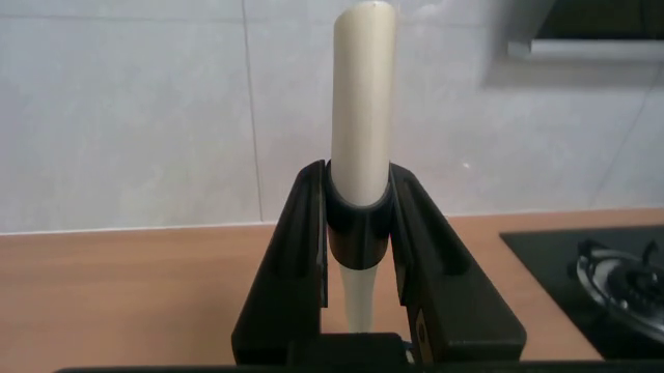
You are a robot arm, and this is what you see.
The point at 221,351: less than 20 centimetres from camera? Answer: No.
Given the point at 541,182 and the point at 315,25, return the one farther from the camera. Use a full sentence. Answer: Of the point at 541,182 and the point at 315,25, the camera is farther from the point at 541,182.
From the camera's point of view, is the point at 22,60 more than 89 centimetres away? Answer: No.
what depth is the point at 582,122 at
Use a full sentence. Answer: Relative to the camera, the point at 582,122 sits at a depth of 74.1 centimetres.
